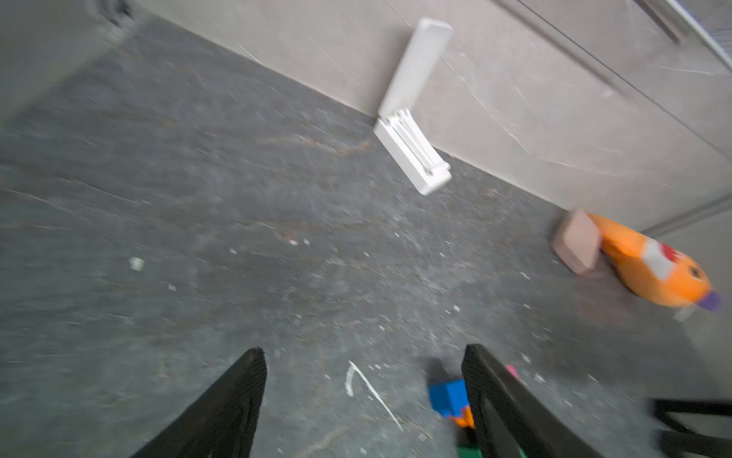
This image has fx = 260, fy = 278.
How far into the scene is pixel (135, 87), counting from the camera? 11.5 in
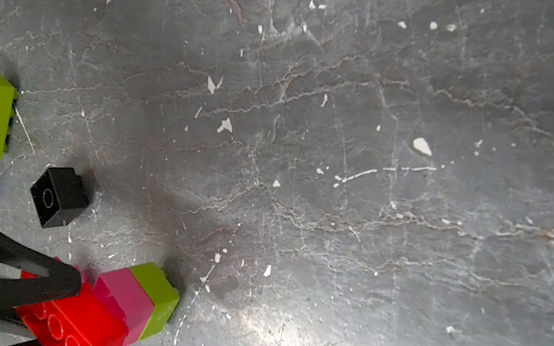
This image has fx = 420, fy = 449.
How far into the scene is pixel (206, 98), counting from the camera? 10.0 in
